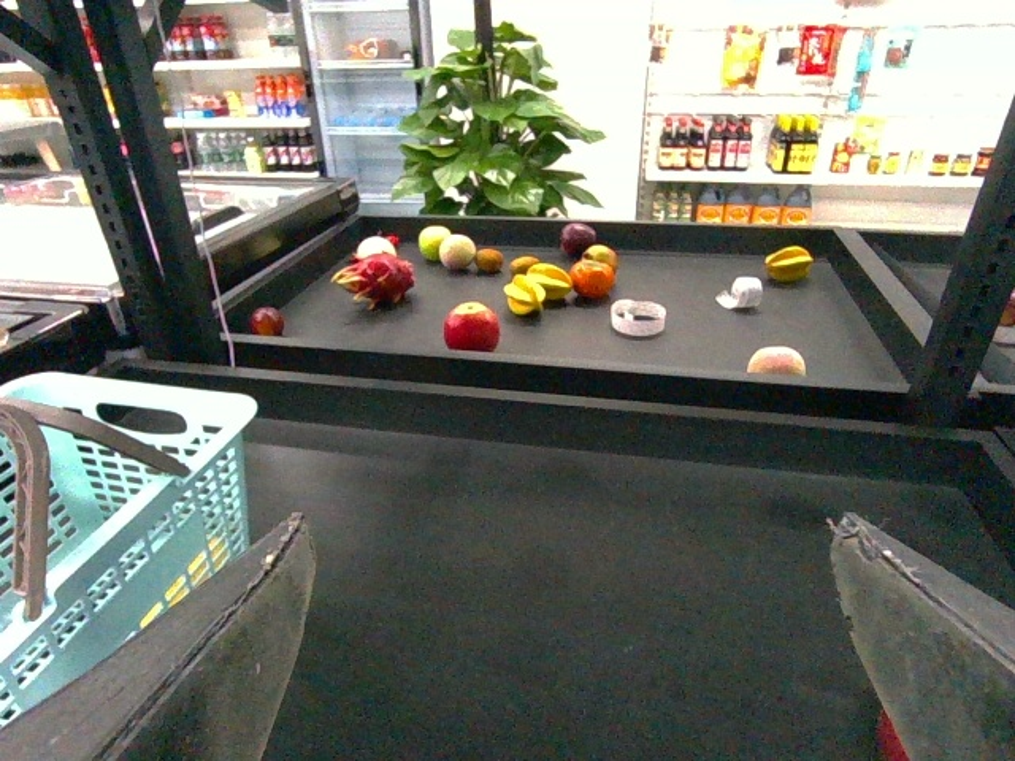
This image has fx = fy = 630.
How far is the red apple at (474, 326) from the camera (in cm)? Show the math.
Real size ≈ 8.8 cm
Opposite edges: (444, 326), (498, 326)
Apparent size = 498 - 444 = 54 px
Depth = focal length · real size / apparent size = 630 · 8.8 / 54 = 102.7 cm
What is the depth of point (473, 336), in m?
1.030
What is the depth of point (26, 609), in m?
0.366
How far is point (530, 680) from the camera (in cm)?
54.5
